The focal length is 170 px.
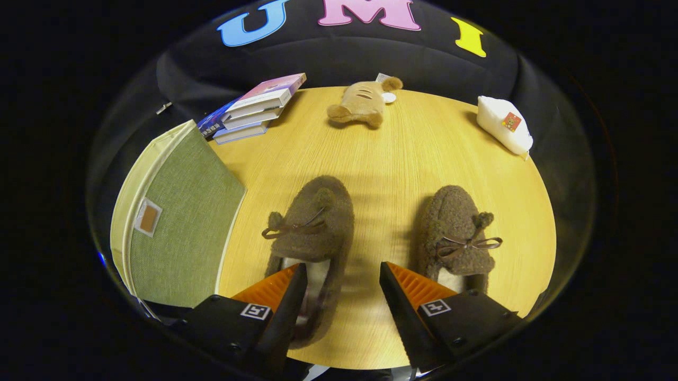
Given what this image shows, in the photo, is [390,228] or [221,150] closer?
[390,228]

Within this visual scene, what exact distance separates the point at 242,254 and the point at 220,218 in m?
0.07

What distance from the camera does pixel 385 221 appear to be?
0.23 meters

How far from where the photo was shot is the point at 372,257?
20.2 cm

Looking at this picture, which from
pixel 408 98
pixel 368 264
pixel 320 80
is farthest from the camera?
pixel 320 80

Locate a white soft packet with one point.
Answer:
[503, 129]

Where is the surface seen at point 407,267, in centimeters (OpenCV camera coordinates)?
(7.7, 9.9, 18.7)

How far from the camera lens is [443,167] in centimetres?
26.8

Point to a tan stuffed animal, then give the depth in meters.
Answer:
[362,103], 0.308 meters

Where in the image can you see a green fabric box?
(179, 227)

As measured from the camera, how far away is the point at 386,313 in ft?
0.52

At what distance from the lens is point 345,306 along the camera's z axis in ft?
0.56

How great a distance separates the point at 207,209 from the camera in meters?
0.19

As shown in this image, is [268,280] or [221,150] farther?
[221,150]

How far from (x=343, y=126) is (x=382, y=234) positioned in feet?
0.91

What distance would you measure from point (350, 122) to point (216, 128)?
37.3cm

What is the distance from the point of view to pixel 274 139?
361mm

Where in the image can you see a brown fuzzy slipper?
[312, 232]

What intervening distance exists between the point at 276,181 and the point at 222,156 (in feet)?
0.72

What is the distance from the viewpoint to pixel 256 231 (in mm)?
241

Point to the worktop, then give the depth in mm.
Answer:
(392, 159), 288 mm

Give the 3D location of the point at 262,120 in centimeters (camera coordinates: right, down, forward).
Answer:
(-19.5, -21.0, 34.7)
